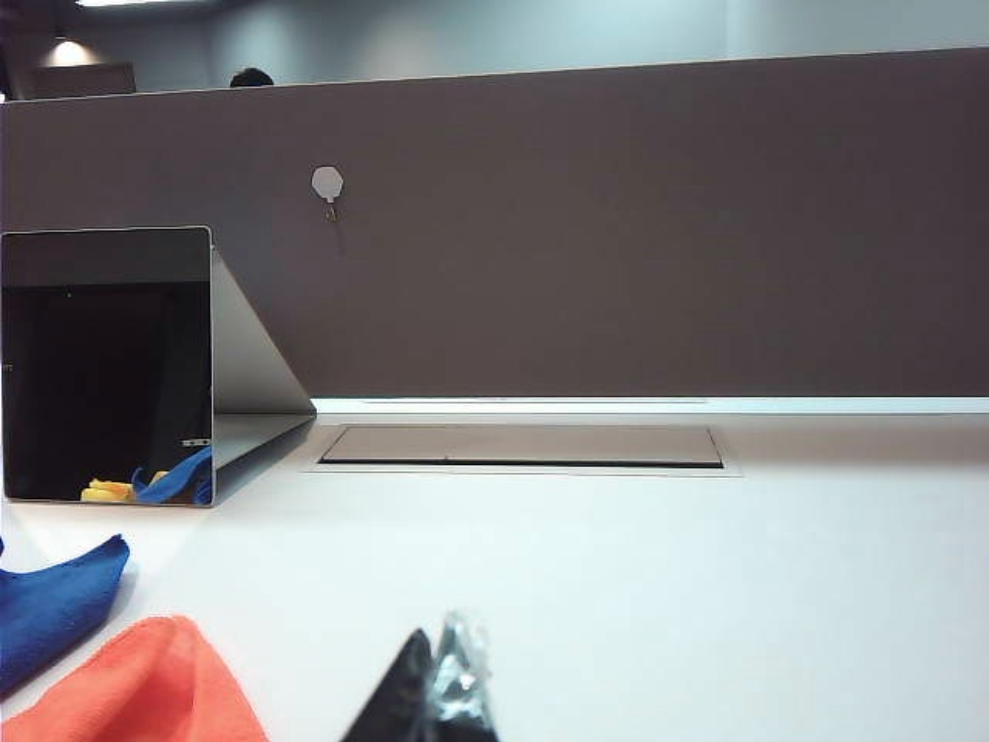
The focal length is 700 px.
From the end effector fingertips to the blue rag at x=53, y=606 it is 43.1 cm.
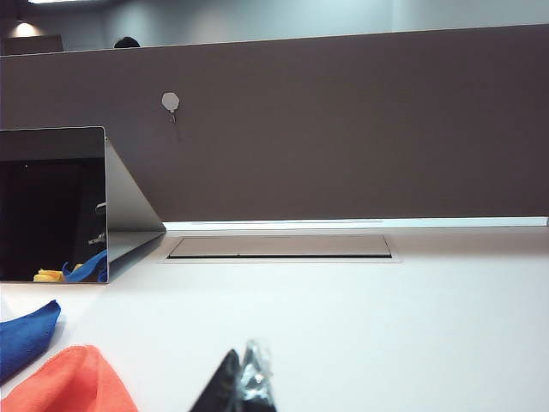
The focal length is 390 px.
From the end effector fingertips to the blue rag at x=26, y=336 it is 43.3 cm.
